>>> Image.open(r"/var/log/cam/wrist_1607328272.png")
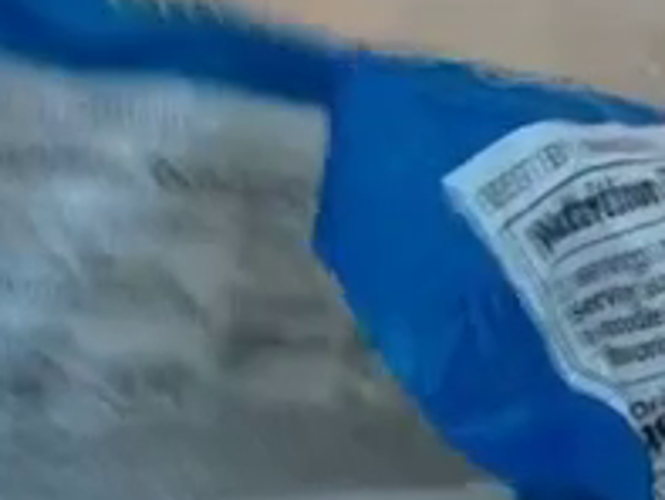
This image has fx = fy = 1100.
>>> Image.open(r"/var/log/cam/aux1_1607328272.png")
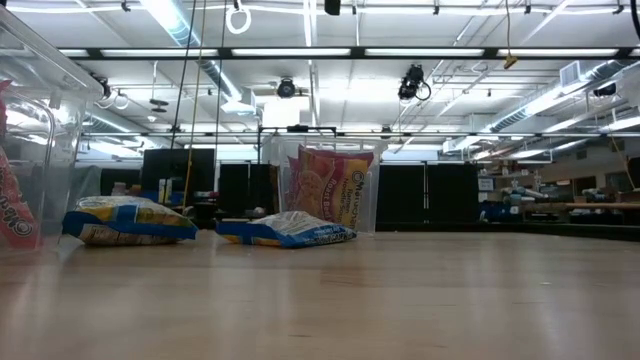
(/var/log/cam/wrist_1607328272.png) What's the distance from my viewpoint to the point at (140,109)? About 5.0 inches from the camera.
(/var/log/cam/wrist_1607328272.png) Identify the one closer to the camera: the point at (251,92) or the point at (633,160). It's the point at (633,160).
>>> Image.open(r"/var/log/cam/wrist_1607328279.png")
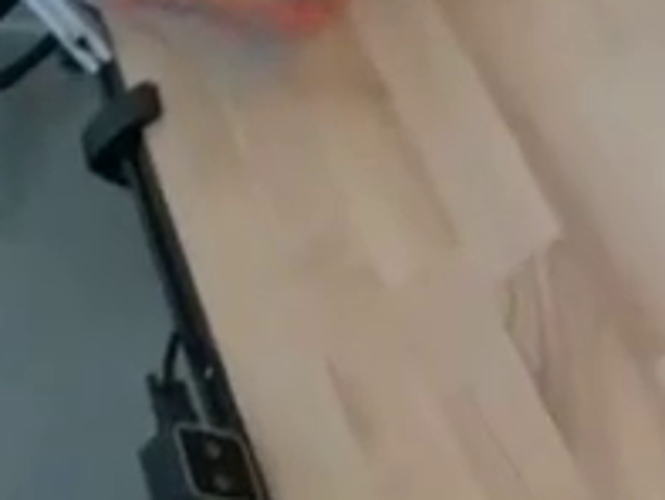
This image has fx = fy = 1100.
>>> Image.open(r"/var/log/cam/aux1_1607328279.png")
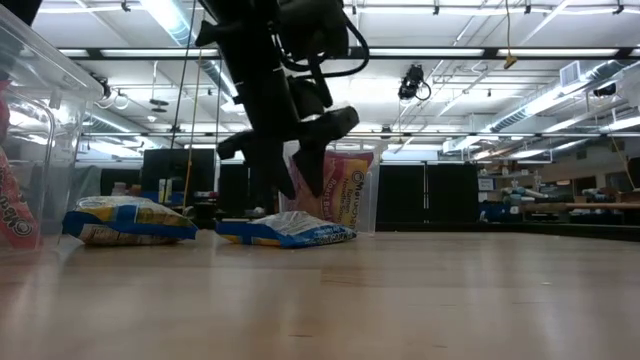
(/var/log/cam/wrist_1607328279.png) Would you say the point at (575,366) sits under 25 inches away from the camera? yep
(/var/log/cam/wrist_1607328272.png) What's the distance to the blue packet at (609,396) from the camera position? 3.9 inches, roughly.
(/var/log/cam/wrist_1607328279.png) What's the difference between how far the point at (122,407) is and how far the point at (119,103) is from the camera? Just about 47.0 inches.
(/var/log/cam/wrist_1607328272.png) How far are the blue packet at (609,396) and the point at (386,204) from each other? 1.2 inches
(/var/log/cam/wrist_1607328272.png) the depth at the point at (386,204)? It's roughly 4.4 inches from the lens.
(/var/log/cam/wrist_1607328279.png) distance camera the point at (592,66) The depth is 20.3 inches.
